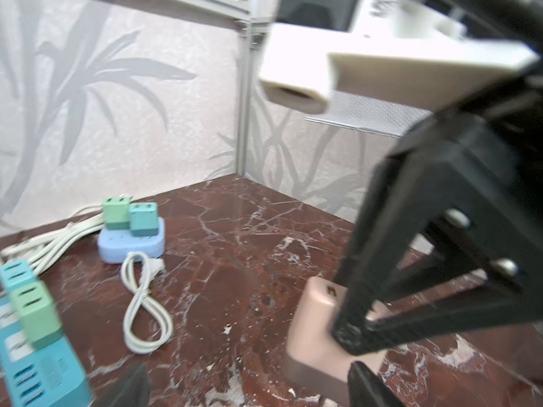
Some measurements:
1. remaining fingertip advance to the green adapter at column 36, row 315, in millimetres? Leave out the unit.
119
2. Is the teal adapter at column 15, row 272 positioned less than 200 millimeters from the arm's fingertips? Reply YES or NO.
NO
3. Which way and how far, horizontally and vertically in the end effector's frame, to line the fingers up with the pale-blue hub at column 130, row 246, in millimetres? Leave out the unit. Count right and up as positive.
(-178, -117)
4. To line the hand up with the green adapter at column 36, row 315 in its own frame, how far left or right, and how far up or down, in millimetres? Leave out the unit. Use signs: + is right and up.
(-189, -84)
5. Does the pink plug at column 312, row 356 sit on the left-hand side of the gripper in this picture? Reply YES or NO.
NO
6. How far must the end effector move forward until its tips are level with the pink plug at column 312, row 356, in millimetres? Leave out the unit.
22
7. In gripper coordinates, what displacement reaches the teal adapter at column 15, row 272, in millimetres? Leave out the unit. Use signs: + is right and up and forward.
(-238, -72, 164)
